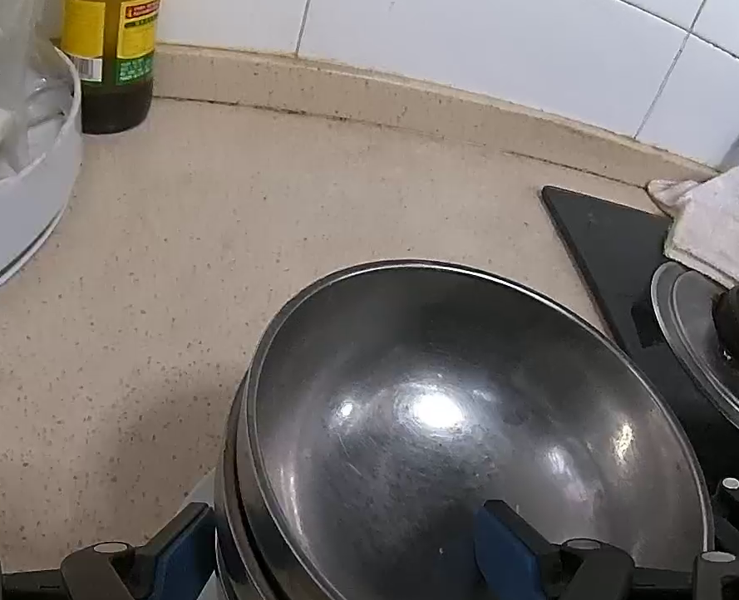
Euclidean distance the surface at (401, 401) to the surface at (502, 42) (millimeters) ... 421
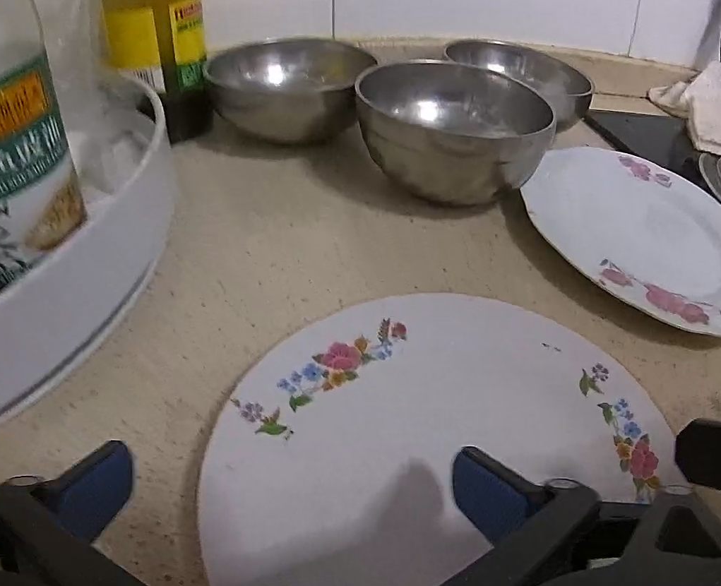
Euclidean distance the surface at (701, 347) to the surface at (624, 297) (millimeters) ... 59
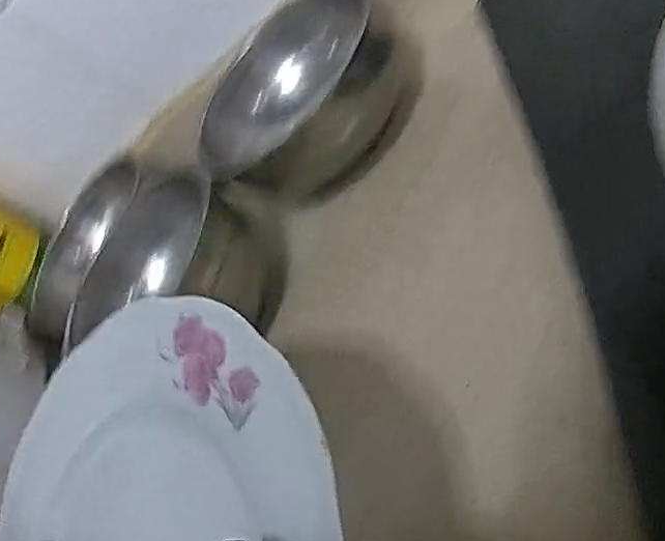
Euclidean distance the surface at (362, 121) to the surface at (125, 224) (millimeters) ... 136
